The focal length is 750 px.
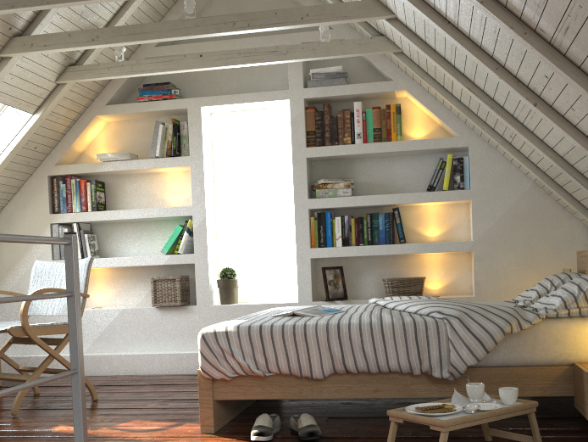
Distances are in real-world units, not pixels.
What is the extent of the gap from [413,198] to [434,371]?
2.06 meters

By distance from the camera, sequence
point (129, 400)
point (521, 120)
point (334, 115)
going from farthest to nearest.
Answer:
point (334, 115)
point (129, 400)
point (521, 120)

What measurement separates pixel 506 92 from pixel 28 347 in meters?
3.67

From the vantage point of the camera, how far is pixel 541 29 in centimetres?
239

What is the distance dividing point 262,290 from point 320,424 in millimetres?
2139

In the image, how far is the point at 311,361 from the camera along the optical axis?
295cm

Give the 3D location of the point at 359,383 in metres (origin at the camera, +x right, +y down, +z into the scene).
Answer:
(0.27, 0.66, 2.97)

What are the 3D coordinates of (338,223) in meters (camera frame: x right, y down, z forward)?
(0.29, 0.02, 4.88)

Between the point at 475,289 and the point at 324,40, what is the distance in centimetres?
177

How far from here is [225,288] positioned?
4.99 m

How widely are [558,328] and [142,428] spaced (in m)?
1.80

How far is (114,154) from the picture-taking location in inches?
201

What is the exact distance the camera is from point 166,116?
5.32 meters

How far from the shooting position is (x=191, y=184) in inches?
199

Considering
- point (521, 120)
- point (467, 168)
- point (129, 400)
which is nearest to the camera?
point (521, 120)

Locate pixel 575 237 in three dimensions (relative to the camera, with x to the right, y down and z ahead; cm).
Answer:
(173, 11, 456)

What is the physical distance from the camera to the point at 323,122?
493 centimetres

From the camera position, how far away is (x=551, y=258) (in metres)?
4.58

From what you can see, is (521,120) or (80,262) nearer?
(521,120)

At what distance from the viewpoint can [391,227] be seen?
4803 millimetres

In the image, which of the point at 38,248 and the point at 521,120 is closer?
the point at 521,120

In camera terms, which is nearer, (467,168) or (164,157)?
(467,168)

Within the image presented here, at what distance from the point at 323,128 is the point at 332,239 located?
723 millimetres
